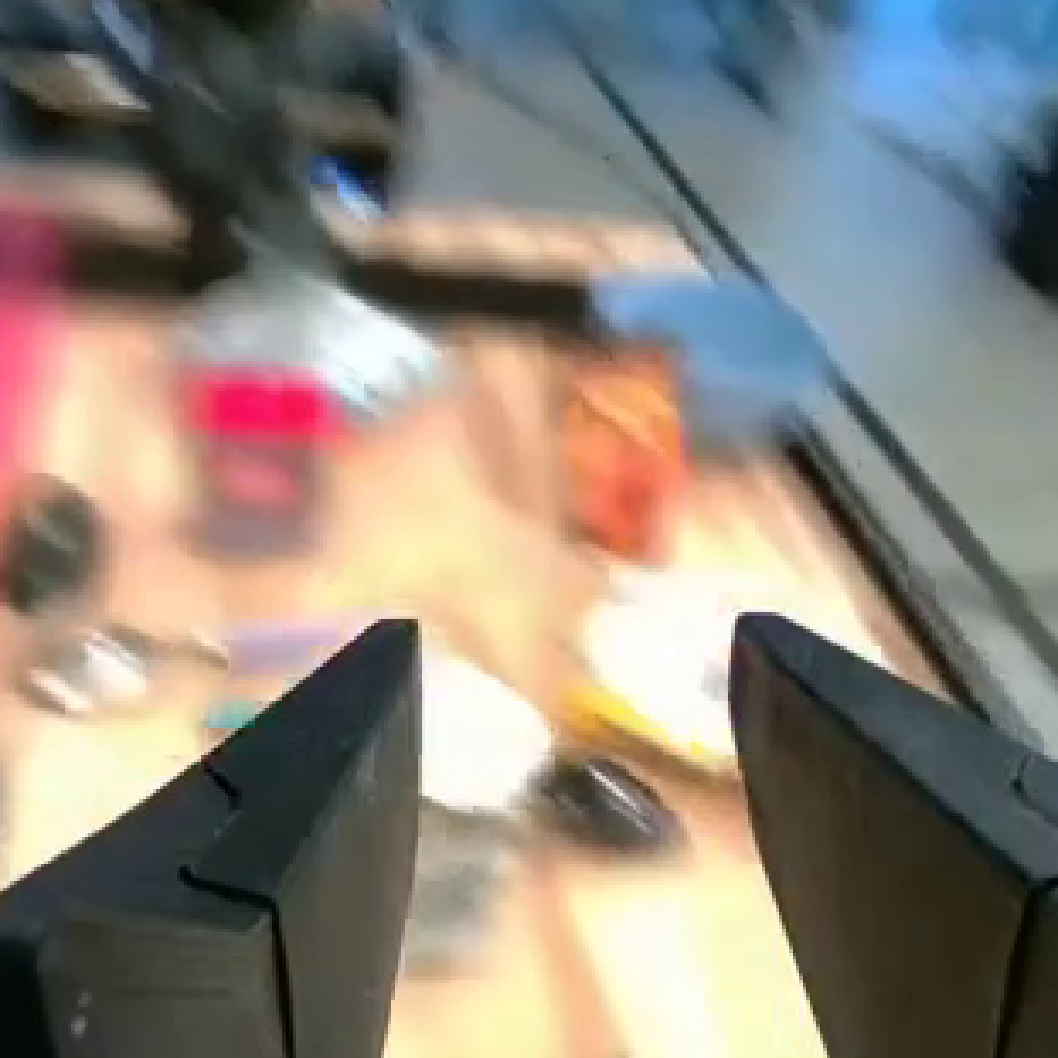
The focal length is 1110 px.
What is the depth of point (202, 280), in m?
0.717
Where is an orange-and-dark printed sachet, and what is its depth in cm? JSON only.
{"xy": [624, 443], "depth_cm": 56.6}
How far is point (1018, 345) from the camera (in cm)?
314.1
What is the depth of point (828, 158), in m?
4.160
